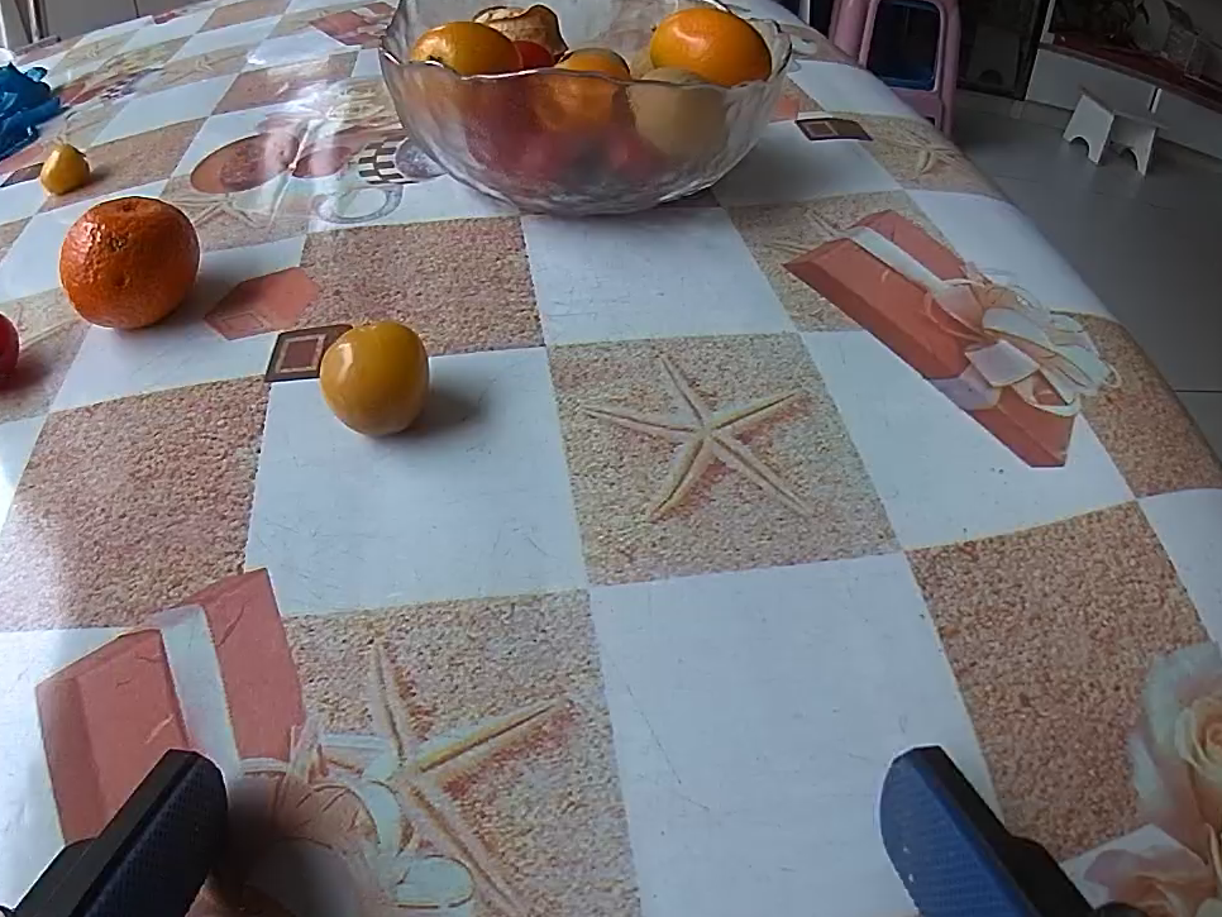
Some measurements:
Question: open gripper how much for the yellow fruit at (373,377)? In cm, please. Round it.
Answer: approximately 2 cm

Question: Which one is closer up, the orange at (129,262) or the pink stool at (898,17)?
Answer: the orange

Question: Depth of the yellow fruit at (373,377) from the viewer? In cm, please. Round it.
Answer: approximately 14 cm

